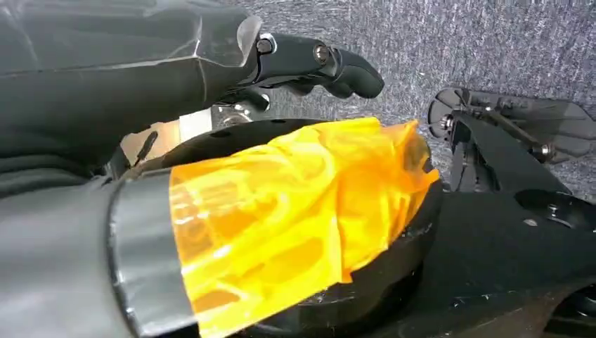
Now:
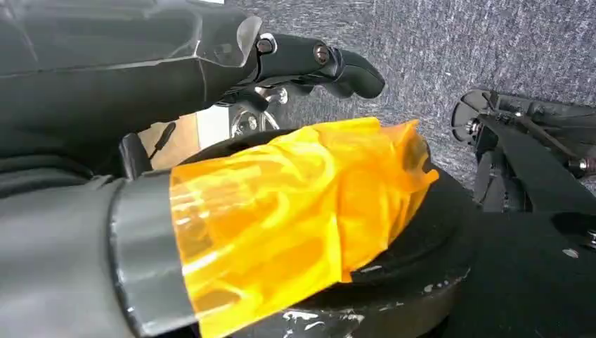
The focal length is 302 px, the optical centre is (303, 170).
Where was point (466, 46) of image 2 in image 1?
[437, 47]
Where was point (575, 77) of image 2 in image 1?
[537, 72]
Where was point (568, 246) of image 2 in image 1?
[528, 217]
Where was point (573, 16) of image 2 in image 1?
[531, 16]
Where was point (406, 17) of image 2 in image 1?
[380, 22]
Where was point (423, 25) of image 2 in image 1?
[396, 29]
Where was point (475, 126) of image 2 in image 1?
[449, 122]
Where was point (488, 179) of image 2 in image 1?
[461, 168]
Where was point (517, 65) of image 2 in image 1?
[485, 63]
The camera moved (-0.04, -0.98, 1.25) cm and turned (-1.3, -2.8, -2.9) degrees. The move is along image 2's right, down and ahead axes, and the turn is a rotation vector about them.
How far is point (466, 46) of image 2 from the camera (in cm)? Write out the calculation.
Same point in image 1: (437, 47)
Lens distortion: small
Without the rotation = (437, 47) rotated by (1.3, 2.8, 2.9) degrees = (463, 43)
Shift in x = 463 - 466 = -3 px, too small to triangulate
Estimated depth: about 60.2 cm
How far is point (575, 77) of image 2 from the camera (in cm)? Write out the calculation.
Same point in image 1: (537, 72)
Lens distortion: small
Without the rotation = (537, 72) rotated by (1.3, 2.8, 2.9) degrees = (569, 73)
Shift in x = 569 - 575 = -6 px, too small to triangulate
Estimated depth: about 51.4 cm
